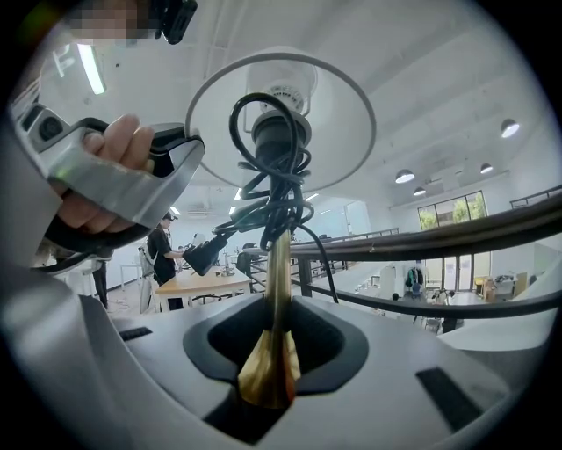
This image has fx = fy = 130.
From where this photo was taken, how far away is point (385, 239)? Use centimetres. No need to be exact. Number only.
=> 33
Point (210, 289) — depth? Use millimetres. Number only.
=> 900
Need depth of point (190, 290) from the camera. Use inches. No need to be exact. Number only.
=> 33
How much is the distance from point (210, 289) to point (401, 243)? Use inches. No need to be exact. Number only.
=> 46
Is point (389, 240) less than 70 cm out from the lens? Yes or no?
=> yes
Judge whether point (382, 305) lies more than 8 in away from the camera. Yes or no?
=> yes
